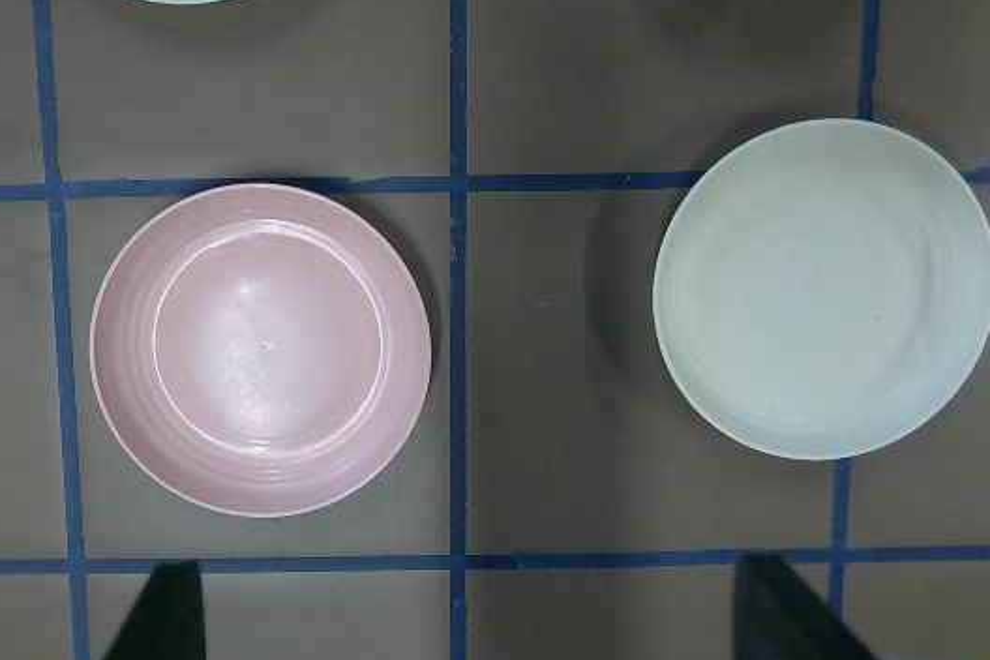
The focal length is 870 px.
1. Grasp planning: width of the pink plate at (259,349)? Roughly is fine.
My estimate is 21 centimetres.
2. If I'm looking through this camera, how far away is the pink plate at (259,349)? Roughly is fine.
Estimated at 54 centimetres.
